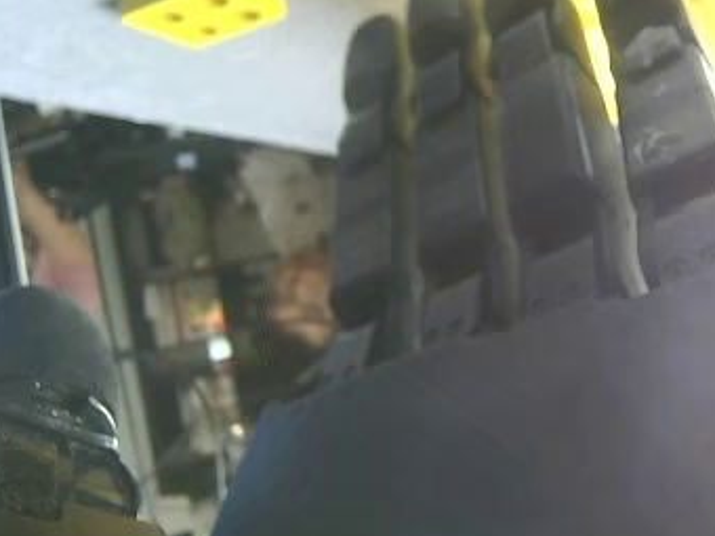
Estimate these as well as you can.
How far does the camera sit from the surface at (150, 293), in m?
1.40
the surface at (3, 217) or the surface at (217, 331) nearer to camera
surface at (3, 217)
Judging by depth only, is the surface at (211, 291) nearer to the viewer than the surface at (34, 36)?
No.
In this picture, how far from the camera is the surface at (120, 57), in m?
0.28
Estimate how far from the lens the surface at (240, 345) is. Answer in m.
1.45
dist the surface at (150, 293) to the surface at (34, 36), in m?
1.19
